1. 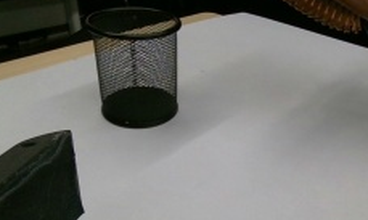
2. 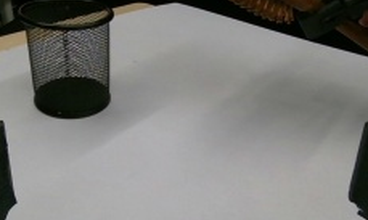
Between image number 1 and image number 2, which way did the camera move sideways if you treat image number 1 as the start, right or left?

Right.

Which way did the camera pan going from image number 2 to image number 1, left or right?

Left.

